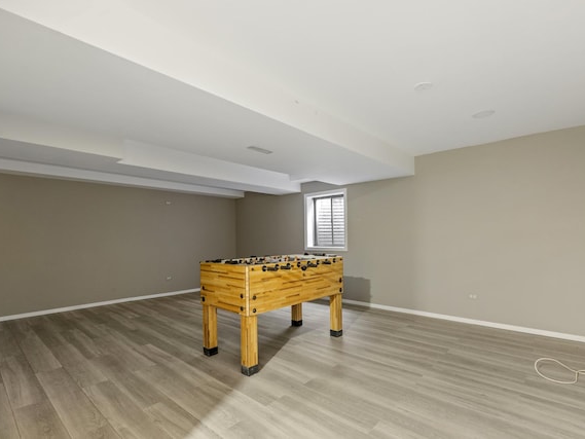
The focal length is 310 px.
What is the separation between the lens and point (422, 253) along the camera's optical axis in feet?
16.4

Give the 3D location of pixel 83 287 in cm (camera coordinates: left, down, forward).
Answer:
(388, 126, 563)

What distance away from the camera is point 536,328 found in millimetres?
4019

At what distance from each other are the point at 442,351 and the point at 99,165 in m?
4.84

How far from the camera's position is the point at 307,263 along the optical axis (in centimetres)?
367

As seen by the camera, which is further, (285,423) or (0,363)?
(0,363)

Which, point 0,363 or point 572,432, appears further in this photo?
point 0,363

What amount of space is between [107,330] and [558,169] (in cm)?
624

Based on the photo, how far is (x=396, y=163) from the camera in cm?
455

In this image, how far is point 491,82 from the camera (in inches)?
106

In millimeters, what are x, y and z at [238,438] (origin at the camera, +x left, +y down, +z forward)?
(352, 1407, 1983)

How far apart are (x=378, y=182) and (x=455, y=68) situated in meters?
3.13

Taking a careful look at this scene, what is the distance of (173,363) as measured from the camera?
3149 mm

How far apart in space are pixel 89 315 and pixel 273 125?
464 cm

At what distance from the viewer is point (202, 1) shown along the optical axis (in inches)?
67.5

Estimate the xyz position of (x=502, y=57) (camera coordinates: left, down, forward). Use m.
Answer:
(-1.53, -1.19, 2.31)

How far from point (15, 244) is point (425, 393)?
6.19 metres

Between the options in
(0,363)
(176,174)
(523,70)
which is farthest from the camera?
(176,174)

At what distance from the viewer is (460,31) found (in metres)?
2.02

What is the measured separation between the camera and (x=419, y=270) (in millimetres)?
4990

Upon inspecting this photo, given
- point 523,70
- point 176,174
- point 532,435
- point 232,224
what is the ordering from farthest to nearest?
point 232,224
point 176,174
point 523,70
point 532,435

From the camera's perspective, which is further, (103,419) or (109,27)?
(103,419)

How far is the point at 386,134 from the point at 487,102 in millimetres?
1176
